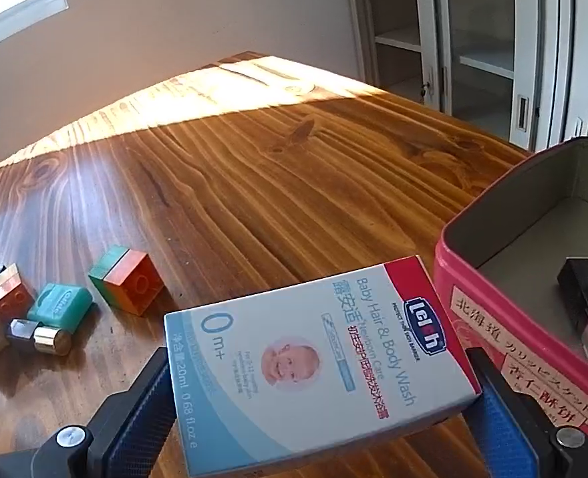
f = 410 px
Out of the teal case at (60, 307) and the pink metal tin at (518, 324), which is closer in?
I'd say the pink metal tin.

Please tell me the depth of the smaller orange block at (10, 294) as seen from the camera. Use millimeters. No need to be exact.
Estimated at 262 mm.

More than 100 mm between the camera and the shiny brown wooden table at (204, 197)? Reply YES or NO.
YES

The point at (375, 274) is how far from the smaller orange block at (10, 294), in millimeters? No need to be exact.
287 mm

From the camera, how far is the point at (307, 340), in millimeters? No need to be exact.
Somewhere near 100 mm.

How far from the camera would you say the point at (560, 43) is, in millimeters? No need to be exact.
741 mm or so.

